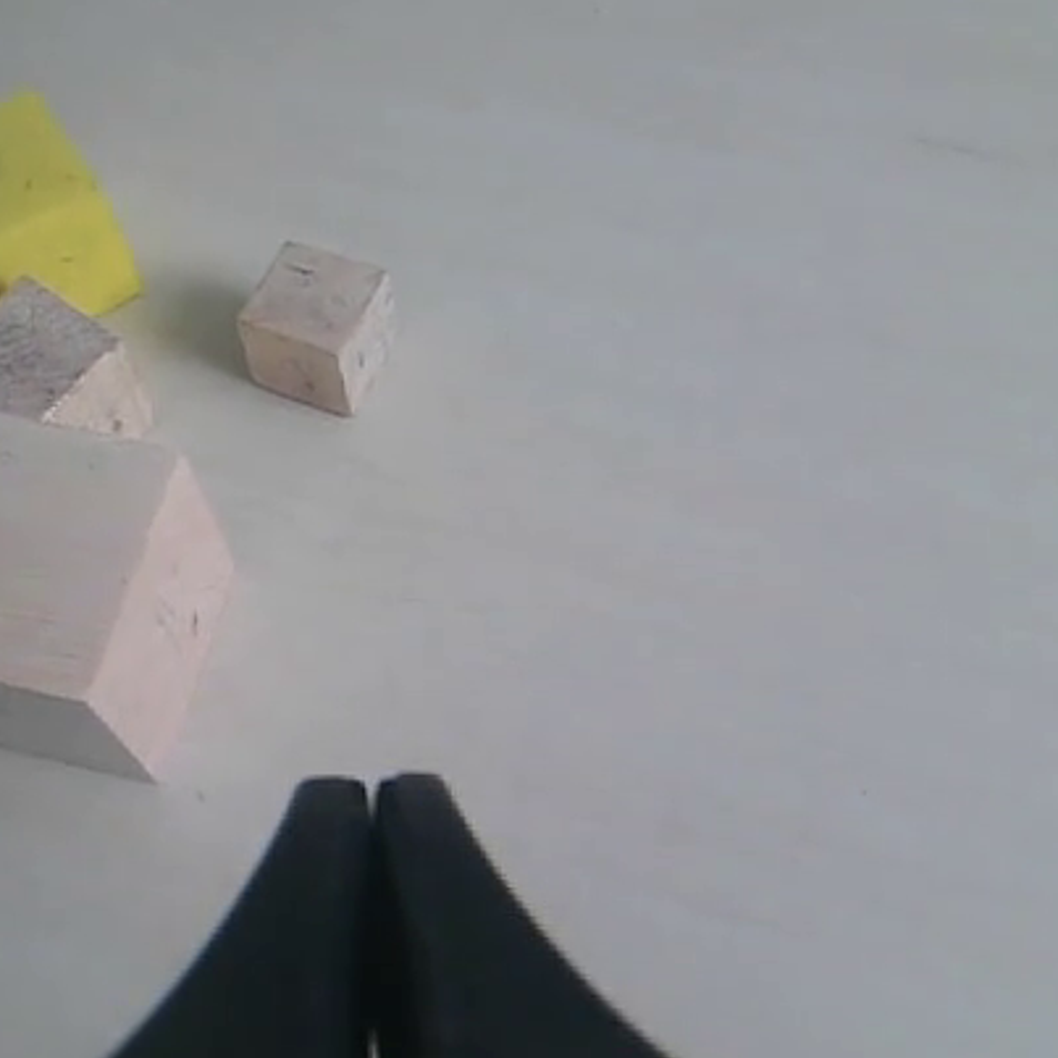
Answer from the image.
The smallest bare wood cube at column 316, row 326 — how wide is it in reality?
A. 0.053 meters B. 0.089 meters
A.
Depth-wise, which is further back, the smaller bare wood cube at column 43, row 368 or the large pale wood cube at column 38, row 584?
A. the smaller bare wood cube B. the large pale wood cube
A.
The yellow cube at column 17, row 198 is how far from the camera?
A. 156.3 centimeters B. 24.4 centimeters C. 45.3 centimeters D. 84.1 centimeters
C.
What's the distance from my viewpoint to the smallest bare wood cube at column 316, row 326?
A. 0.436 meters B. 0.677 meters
A.
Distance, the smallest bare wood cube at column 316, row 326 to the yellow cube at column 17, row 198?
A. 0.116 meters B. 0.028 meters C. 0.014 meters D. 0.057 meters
A.
